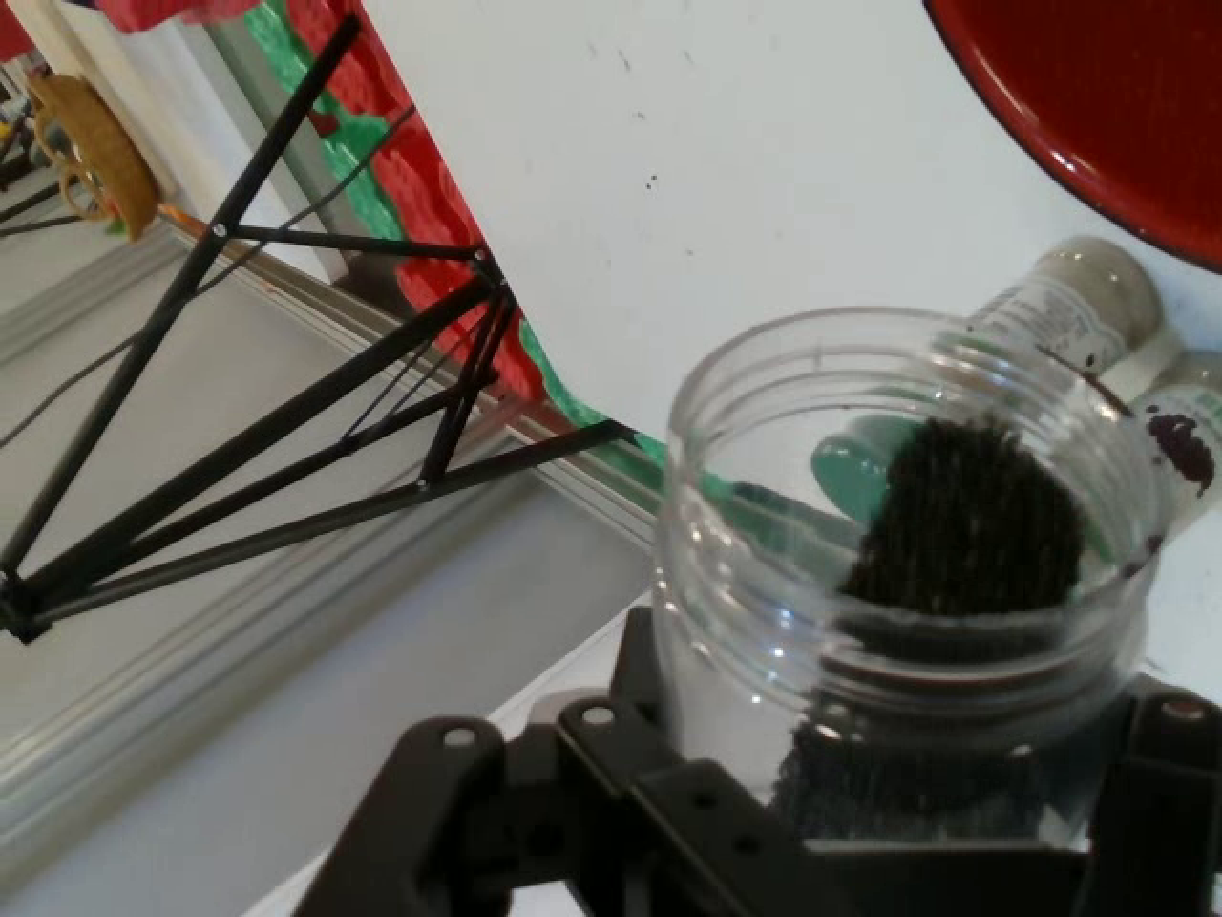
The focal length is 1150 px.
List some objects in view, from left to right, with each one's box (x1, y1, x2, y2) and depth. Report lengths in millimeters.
- black tripod: [0, 17, 626, 642]; 828 mm
- wicker basket: [29, 75, 158, 241]; 1780 mm
- small paint bottle: [810, 237, 1163, 523]; 319 mm
- red plate: [926, 0, 1222, 273]; 238 mm

